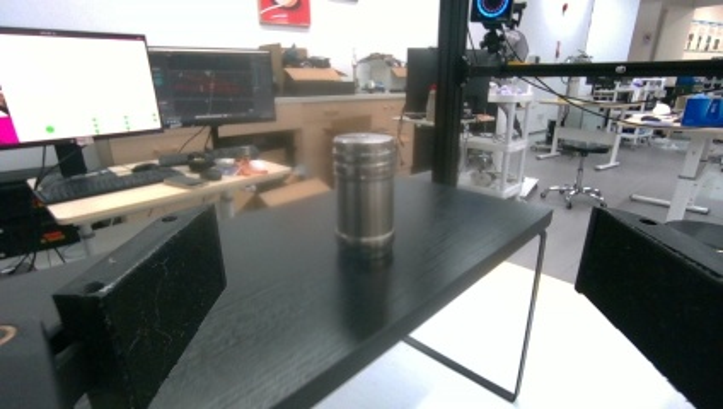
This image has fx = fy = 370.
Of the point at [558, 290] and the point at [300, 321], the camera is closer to the point at [300, 321].
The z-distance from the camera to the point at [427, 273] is 23.2 centimeters.
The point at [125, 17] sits 235.8 centimeters from the camera.
